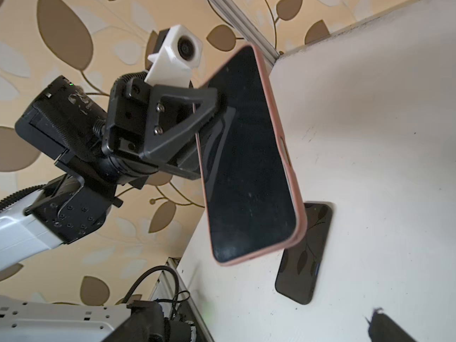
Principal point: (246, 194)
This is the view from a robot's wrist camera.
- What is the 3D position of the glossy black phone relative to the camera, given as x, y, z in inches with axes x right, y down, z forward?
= [3.3, 3.6, 14.7]
